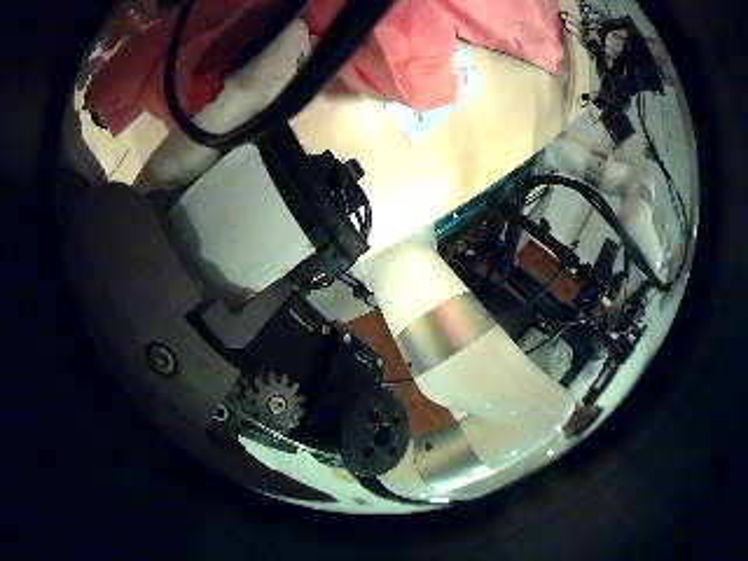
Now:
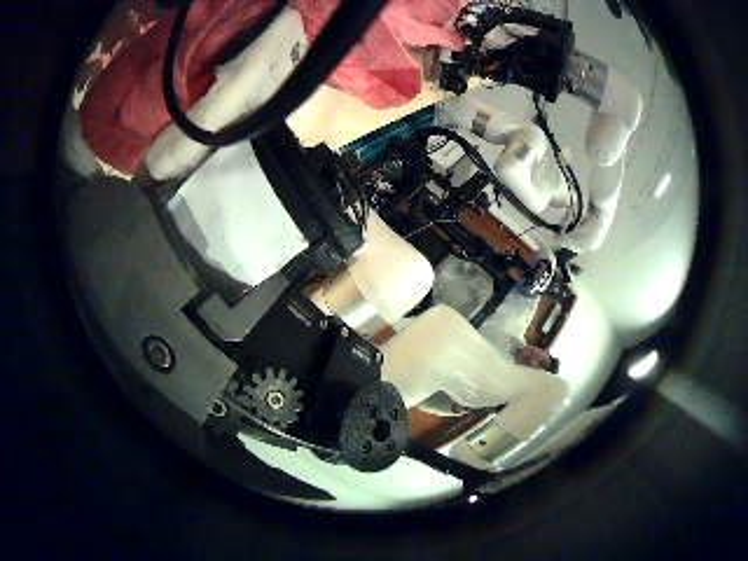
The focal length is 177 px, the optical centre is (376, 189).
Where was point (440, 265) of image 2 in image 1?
[524, 340]
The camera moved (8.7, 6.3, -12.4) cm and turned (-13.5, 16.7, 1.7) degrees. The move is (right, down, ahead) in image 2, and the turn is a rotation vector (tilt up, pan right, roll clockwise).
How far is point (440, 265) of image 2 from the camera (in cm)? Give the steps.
Same point in image 1: (524, 340)
Lens distortion: too large to triangulate
Depth ≈ 70.8 cm
